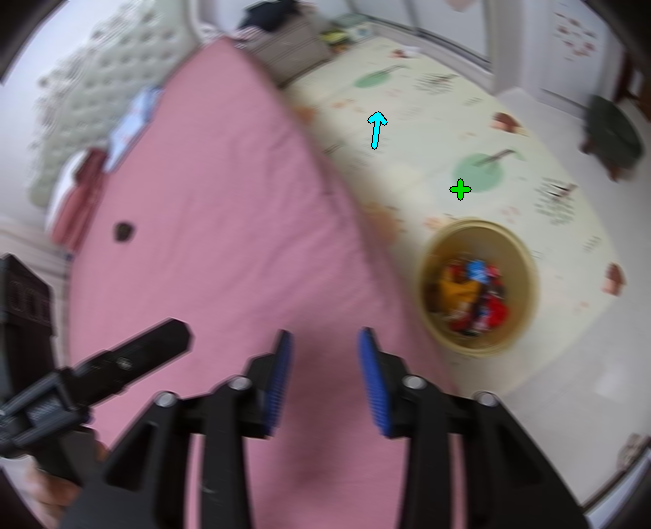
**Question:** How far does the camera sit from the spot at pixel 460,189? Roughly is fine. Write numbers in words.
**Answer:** seven hundred thirty millimetres

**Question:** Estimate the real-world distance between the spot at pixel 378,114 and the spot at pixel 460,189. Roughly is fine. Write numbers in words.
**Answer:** five hundred two millimetres

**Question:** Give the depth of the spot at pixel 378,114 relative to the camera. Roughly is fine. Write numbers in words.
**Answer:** nine hundred seventeen millimetres

